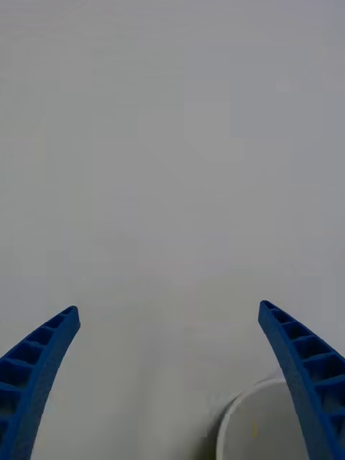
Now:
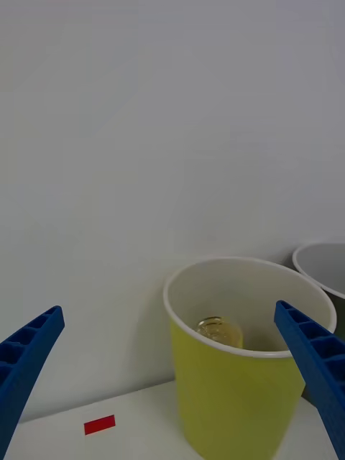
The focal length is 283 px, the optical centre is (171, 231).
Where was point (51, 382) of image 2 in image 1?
out of view
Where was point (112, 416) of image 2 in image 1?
out of view
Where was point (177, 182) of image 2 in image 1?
out of view
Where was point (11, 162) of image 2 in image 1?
out of view
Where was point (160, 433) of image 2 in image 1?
out of view
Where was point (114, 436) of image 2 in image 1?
out of view
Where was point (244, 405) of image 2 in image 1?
out of view
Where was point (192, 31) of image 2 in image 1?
out of view
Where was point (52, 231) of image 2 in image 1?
out of view
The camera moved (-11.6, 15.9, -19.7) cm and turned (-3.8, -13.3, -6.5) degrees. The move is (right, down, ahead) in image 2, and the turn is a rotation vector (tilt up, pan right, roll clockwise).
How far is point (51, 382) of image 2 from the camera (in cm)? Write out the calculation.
Match in image 1: out of view, so can't triangulate
Depth ≈ 43.4 cm
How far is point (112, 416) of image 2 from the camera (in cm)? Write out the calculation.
Match in image 1: out of view, so can't triangulate
Depth ≈ 44.6 cm
